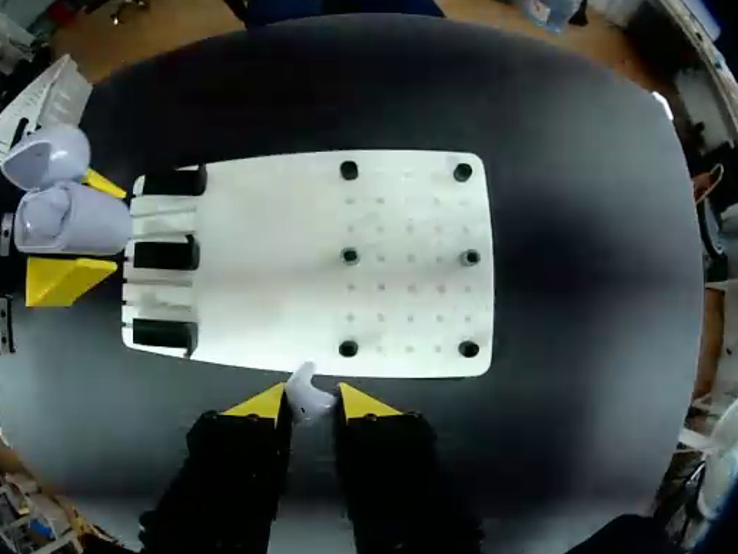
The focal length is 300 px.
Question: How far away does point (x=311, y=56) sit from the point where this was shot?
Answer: 22 cm from the camera.

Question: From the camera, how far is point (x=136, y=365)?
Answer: It's roughly 20 cm from the lens.

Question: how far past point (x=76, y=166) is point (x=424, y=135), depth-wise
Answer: Looks like 16 cm.

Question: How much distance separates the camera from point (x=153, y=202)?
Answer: 21 cm from the camera.

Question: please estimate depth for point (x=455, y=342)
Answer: It's roughly 20 cm from the lens.

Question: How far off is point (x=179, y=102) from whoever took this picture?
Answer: 22 cm from the camera.

